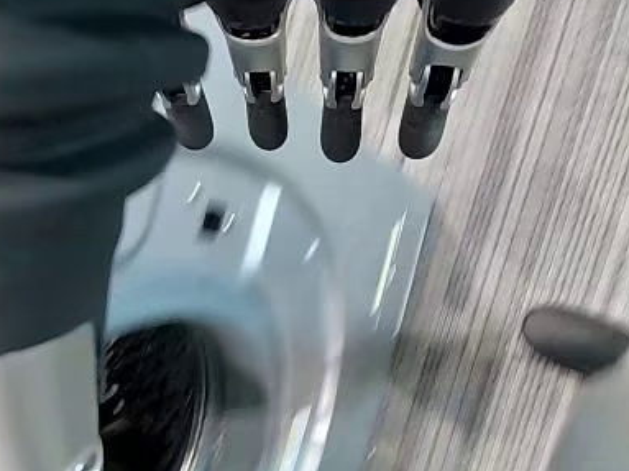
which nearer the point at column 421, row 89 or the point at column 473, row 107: point at column 421, row 89
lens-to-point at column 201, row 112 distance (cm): 15.4
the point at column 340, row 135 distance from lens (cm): 17.8
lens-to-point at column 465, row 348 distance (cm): 61.2
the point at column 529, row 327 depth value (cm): 57.7
